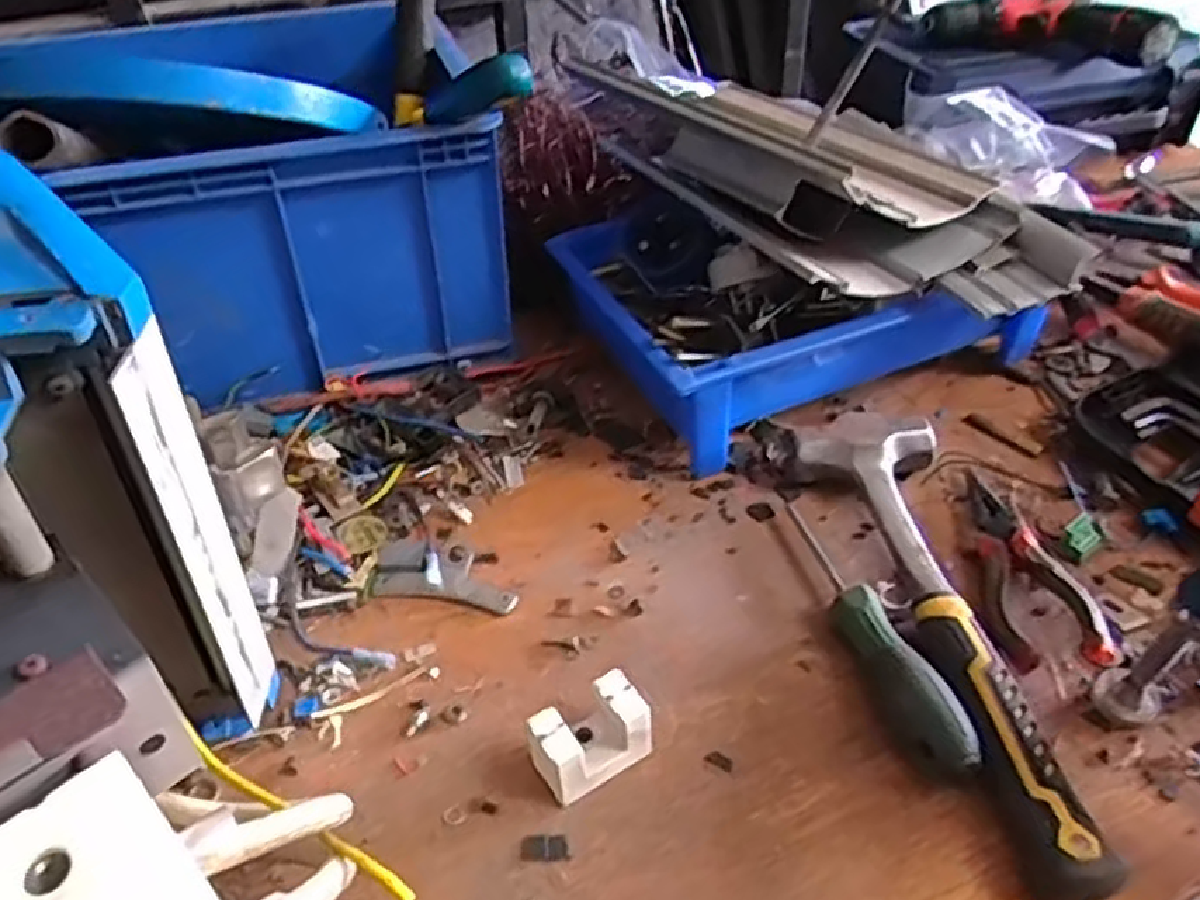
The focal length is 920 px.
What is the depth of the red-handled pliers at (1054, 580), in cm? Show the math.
Opposite edges: (965, 480), (1120, 661)
True size across the line of sight ≈ 13.6 cm
Size in pixels = √((1120 − 965)² + (661 − 480)²) = 238 px
Depth = focal length × true size ÷ size in pixels = 920 × 13.6 ÷ 238 = 52.6 cm
